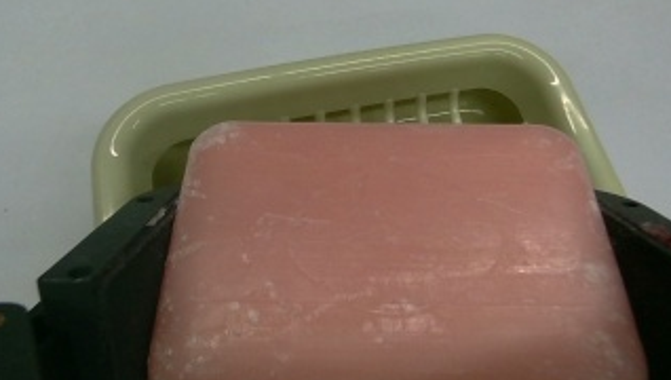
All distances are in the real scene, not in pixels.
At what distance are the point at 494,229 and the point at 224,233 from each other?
0.043m

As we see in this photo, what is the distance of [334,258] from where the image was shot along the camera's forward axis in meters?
0.071

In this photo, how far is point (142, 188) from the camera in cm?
11.0

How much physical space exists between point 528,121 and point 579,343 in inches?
3.06

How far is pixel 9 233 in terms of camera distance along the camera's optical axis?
0.423ft

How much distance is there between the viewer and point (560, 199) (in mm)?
77

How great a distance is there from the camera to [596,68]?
0.537 feet

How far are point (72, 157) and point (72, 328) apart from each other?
0.302 feet

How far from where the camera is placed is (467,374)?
0.064 m

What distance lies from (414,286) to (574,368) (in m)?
0.025

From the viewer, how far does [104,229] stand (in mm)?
75

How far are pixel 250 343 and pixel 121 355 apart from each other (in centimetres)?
1.9

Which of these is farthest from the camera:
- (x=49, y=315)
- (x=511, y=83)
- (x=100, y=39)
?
(x=100, y=39)

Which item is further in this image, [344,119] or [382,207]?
[344,119]

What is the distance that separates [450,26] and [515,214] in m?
0.112

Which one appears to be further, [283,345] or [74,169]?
[74,169]

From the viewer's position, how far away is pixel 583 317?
0.068 metres

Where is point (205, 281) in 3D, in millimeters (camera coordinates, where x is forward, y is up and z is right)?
(70, -14, -20)

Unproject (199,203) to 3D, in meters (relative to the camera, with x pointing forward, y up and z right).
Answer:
(0.076, -0.002, -0.023)

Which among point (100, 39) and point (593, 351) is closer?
point (593, 351)

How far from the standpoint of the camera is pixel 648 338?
2.87 inches

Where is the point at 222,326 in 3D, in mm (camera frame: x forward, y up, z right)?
(67, -20, -16)

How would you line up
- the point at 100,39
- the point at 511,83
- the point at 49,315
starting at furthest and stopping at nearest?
the point at 100,39, the point at 511,83, the point at 49,315
